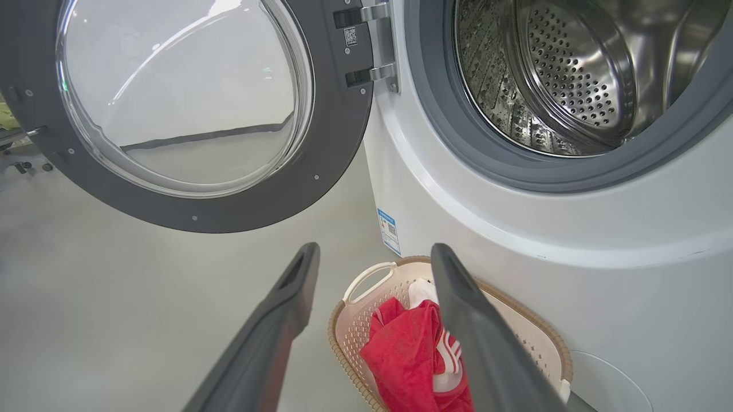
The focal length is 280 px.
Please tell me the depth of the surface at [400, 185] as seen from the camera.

approx. 19.1 inches

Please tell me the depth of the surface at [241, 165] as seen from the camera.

approx. 15.4 inches

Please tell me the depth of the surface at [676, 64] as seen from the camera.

approx. 13.9 inches

